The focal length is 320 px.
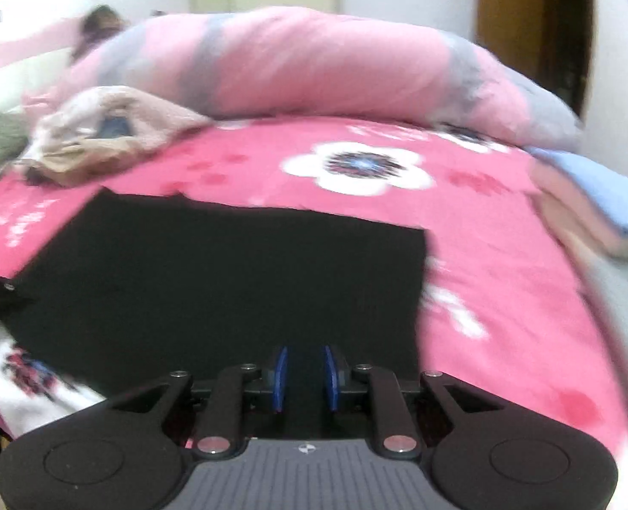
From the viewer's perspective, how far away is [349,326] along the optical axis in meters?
0.222

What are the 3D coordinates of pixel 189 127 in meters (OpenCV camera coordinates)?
(-0.297, -0.313, 0.690)

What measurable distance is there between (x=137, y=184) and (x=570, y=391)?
632 mm

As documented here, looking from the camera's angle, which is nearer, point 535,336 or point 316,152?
point 535,336

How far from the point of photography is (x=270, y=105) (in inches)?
29.41

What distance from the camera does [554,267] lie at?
321 millimetres

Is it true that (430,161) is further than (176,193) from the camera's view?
Yes

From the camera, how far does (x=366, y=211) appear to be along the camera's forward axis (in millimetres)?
402

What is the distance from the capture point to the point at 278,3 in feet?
5.537

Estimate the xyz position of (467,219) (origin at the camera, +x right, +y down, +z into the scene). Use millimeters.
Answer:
(209, -51, 400)

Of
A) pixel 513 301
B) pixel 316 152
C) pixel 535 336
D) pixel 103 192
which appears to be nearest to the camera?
pixel 535 336

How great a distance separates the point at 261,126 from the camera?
2.297 ft

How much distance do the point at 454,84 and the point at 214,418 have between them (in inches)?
33.99

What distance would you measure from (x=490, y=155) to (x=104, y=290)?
0.785m

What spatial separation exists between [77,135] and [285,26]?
520 mm

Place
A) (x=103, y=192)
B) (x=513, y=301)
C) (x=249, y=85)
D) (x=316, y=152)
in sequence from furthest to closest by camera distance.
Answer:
(x=249, y=85) → (x=316, y=152) → (x=103, y=192) → (x=513, y=301)

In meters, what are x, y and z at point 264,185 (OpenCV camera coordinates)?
(-0.072, -0.101, 0.456)

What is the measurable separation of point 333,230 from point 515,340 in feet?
0.666

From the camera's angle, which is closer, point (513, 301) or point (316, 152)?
point (513, 301)

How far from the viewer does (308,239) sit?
30.9cm

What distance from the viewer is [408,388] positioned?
8.6 cm

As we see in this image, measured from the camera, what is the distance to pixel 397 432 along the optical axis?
0.059 m

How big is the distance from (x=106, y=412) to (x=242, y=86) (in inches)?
31.10
